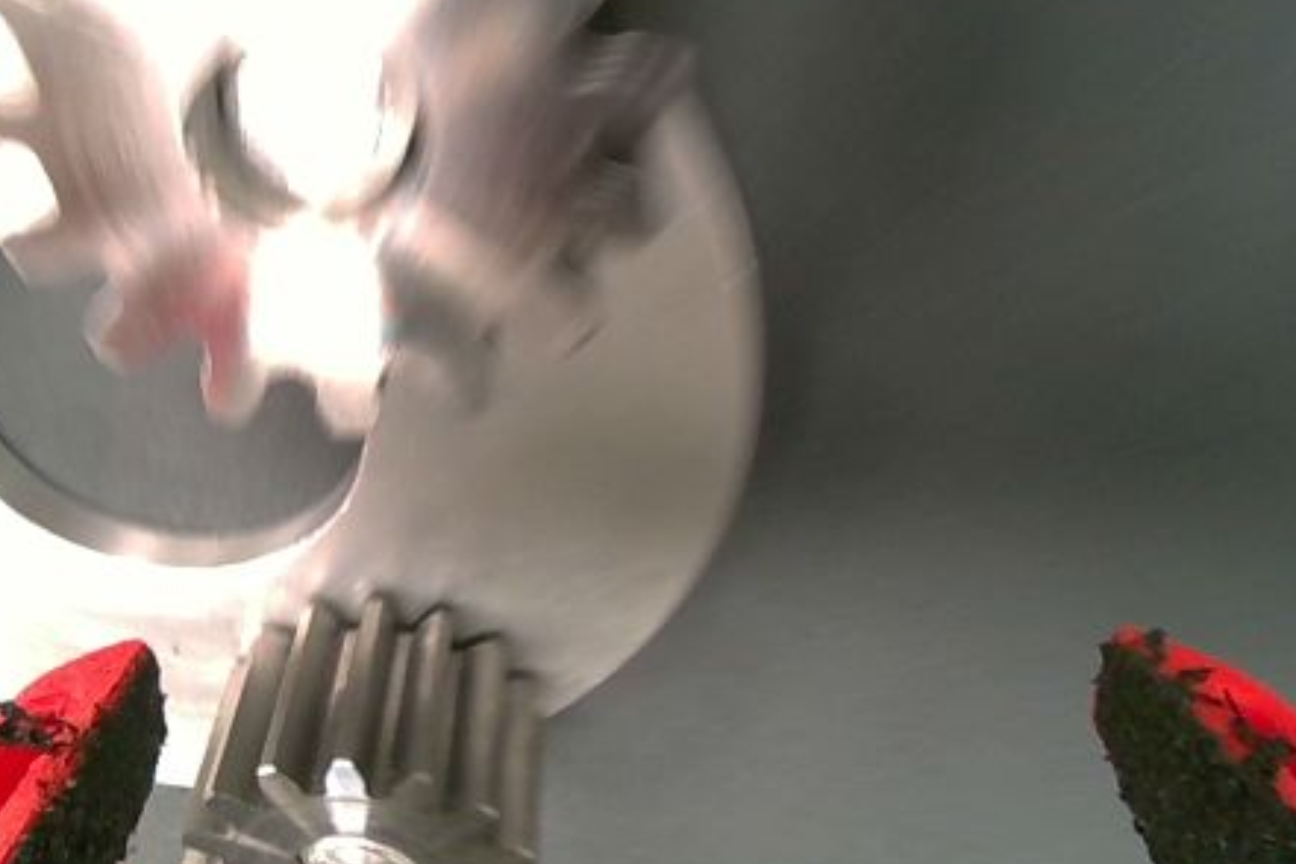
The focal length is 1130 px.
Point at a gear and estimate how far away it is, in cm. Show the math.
Position in the image: (362, 815)
Edges: (201, 774), (535, 795)
Size in the image = sqrt((535 - 201)^2 + (795 - 774)^2) = 335 px
Actual size ≈ 3.9 cm
Distance = focal length * actual size / size in the image = 1130 * 3.9 / 335 = 13.2 cm
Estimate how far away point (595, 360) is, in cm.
12.5
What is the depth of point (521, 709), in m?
0.14
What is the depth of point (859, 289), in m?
0.12
